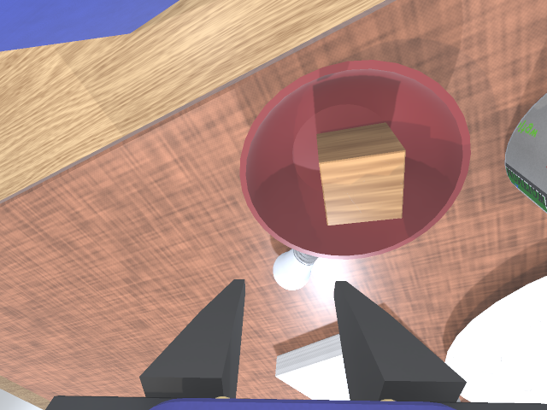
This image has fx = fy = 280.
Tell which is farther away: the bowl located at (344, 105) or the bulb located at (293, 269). The bulb.
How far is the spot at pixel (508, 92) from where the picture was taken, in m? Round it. About 0.14 metres.
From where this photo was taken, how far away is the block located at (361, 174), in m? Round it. About 0.12 metres.
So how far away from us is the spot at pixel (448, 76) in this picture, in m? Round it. About 0.13 metres.
